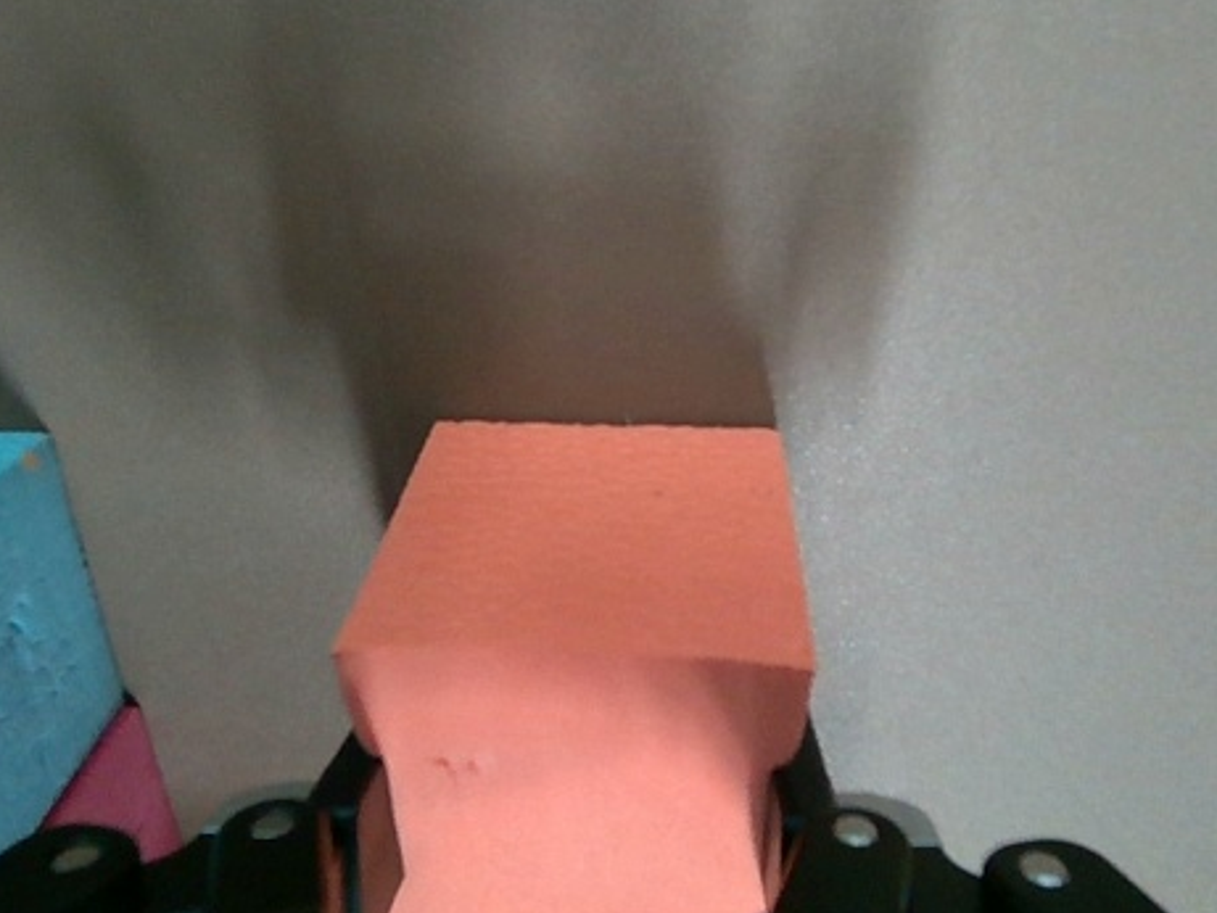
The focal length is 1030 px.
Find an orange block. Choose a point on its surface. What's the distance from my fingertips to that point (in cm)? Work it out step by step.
Where the fingertips would meet: at (590, 772), depth ~ 16.4 cm
Orange block: at (574, 645), depth ~ 12.3 cm
Forward = object depth - fingertip depth = 12.3 - 16.4 = -4.1 cm
Right of the fingertips ~ 0.1 cm
Down from the fingertips ~ -3.1 cm
Total distance = sqrt(forward**2 + right**2 + down**2) = sqrt((-4.1)**2 + 0.1**2 + (-3.1)**2) = 5.1 cm
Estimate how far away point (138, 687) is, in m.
0.203
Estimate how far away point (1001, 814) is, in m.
0.214
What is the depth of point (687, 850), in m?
0.136
